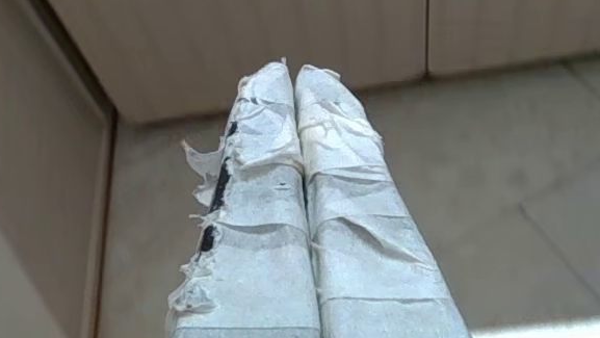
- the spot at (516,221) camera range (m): 0.848
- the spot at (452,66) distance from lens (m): 0.896
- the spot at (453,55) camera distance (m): 0.876
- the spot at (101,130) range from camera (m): 0.963
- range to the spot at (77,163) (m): 0.857
